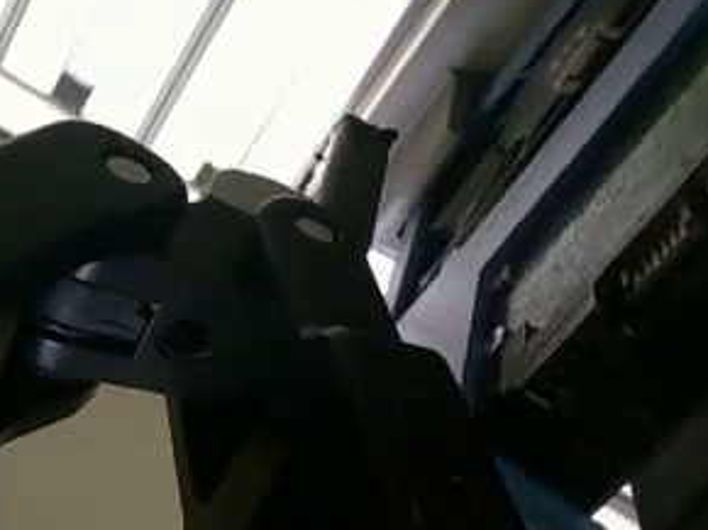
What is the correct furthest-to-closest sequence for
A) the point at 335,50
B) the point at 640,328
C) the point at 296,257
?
the point at 335,50, the point at 296,257, the point at 640,328

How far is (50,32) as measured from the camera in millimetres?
254

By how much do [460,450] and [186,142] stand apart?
7.45 inches

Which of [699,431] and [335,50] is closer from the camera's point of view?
[699,431]

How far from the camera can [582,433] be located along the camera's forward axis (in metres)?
0.10

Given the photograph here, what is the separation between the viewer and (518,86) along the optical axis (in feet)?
0.67

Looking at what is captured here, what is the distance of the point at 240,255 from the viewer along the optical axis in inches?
4.57

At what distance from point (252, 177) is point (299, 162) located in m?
0.13

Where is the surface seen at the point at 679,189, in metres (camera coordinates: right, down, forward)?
(0.031, -0.007, 0.090)

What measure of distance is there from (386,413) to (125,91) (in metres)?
0.19

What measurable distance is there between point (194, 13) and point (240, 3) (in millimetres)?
12

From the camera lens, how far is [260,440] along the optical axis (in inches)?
4.06

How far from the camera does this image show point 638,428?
97 millimetres

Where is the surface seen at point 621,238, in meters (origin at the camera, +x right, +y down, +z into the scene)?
(0.027, -0.003, 0.096)

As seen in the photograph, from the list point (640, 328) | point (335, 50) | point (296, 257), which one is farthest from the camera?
point (335, 50)

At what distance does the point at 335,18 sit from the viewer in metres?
0.24

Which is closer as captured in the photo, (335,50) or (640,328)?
(640,328)

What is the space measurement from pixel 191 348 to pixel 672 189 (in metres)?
0.05

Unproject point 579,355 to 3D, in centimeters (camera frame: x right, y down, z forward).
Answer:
(2.3, 0.9, 9.5)

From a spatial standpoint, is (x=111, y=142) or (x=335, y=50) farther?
(x=335, y=50)

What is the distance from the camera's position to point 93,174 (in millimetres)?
105

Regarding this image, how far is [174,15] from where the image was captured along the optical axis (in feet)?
0.81
